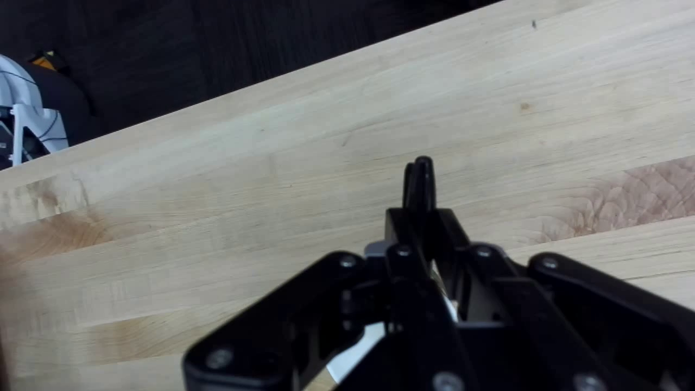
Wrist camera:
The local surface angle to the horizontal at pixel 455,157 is 0°.
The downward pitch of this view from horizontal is 75°.
